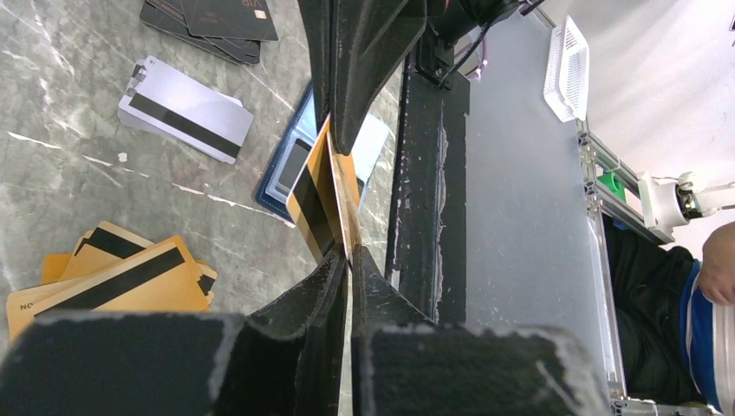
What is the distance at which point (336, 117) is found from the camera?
147 mm

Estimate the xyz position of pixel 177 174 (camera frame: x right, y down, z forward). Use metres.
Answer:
(-0.149, -0.028, 0.292)

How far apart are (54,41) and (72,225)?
5.29 inches

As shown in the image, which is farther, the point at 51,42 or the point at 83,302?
the point at 51,42

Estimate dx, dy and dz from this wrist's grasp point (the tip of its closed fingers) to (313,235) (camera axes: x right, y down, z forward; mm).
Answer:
(-15, -7, 2)

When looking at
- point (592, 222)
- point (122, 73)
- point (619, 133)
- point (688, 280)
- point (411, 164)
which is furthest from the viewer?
point (619, 133)

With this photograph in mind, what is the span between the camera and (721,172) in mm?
1873

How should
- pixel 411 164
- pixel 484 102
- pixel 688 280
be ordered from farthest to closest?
pixel 688 280 → pixel 484 102 → pixel 411 164

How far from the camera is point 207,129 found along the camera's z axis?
1.009 ft

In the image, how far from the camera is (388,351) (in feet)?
0.105

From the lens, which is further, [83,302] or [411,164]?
[411,164]

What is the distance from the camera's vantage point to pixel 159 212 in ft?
0.913

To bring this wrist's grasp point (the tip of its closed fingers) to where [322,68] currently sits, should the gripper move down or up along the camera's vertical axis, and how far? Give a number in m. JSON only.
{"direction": "up", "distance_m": 0.071}

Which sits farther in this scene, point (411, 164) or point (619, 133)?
point (619, 133)

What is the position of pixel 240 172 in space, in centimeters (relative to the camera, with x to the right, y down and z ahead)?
(-11.0, -3.3, 32.6)

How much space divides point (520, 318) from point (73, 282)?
1.660ft

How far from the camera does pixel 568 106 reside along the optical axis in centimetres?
74.7

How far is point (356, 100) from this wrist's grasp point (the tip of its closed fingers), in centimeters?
6.2

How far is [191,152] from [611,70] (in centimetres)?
136.4

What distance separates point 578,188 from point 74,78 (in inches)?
31.88

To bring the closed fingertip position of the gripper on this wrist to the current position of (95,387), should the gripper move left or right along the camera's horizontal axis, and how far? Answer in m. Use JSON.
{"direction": "left", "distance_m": 0.016}

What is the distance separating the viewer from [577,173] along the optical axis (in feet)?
2.529

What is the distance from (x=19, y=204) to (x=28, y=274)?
0.044 meters

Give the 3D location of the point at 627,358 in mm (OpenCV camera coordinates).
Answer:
(568, 323, 806)

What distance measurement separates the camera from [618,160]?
2.889 feet

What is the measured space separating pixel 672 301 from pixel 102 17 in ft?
3.912

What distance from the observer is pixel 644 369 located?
0.817 metres
